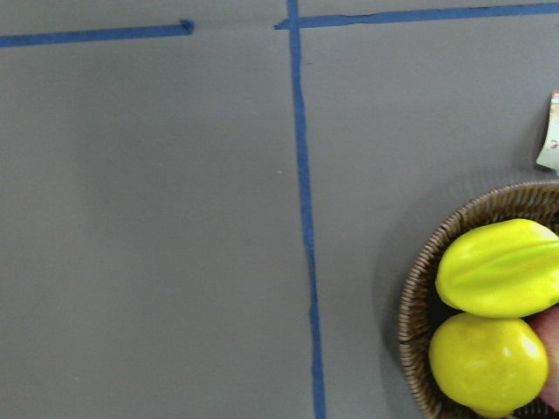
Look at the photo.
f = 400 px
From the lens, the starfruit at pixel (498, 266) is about twenty-eight centimetres away.
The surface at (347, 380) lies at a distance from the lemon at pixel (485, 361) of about twelve centimetres.
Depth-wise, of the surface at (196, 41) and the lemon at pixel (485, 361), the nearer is the lemon at pixel (485, 361).
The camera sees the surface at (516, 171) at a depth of thirty-six centimetres.
